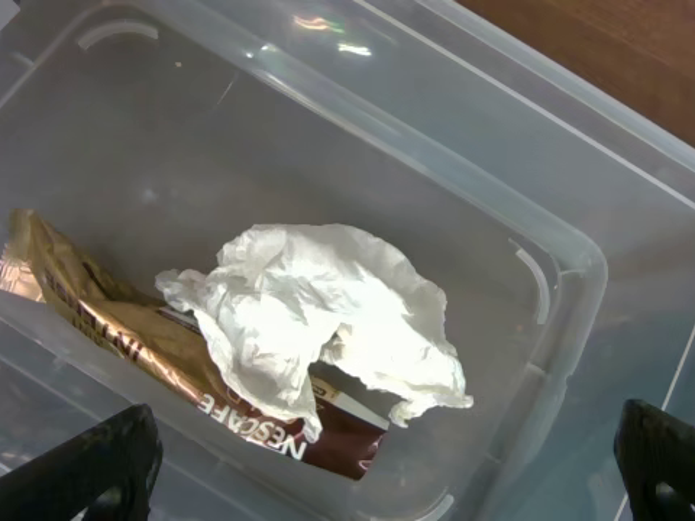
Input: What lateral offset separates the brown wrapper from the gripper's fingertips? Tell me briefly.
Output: Estimate: 13.7 centimeters left.
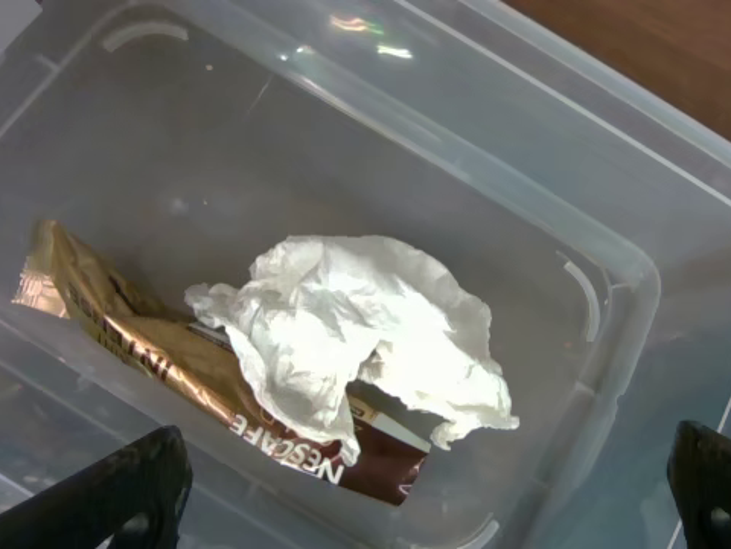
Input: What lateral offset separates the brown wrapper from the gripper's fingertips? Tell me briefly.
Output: Estimate: 13.5 centimeters left.
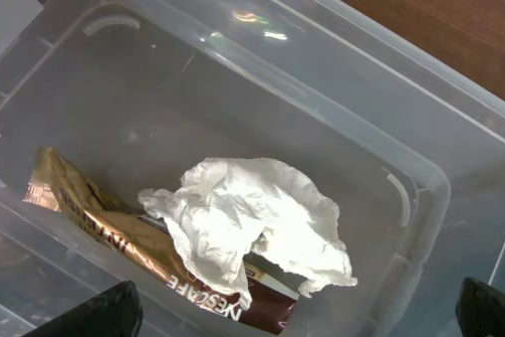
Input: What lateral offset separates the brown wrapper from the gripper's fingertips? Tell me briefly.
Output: Estimate: 13.7 centimeters left.
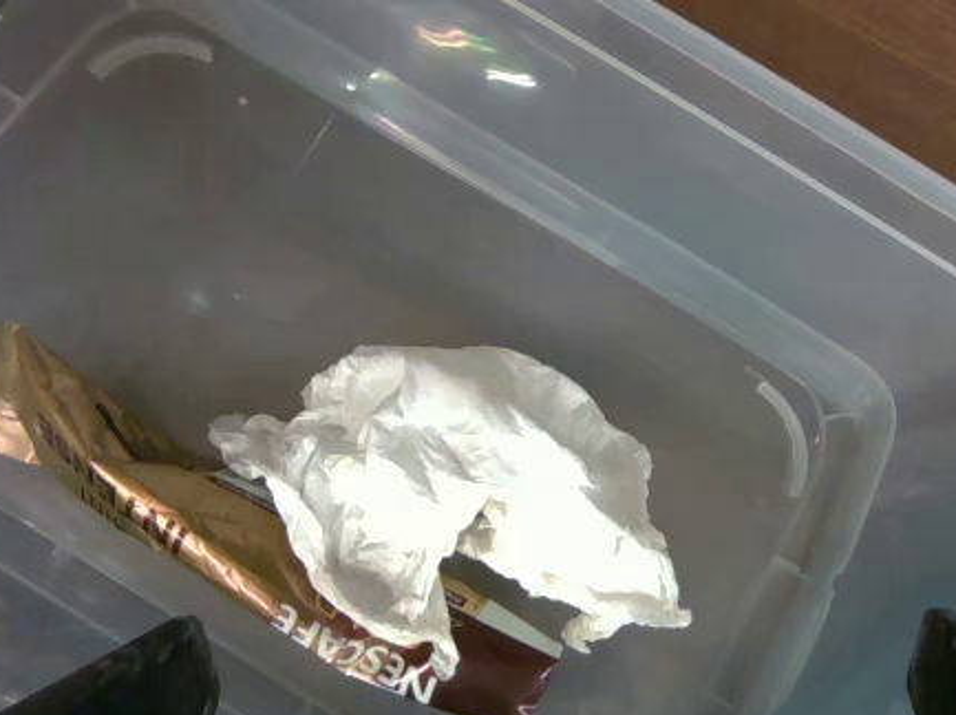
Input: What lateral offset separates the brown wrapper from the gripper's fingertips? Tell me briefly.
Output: Estimate: 13.7 centimeters left.
